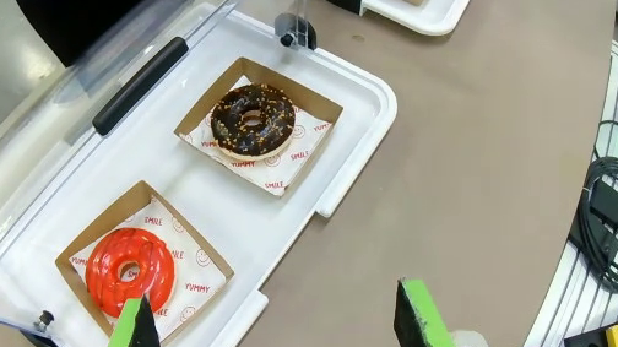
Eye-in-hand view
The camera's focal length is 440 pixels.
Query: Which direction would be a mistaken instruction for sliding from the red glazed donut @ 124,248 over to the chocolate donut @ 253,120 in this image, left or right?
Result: left
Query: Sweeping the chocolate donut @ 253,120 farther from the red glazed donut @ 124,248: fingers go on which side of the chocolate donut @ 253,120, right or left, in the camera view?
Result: left
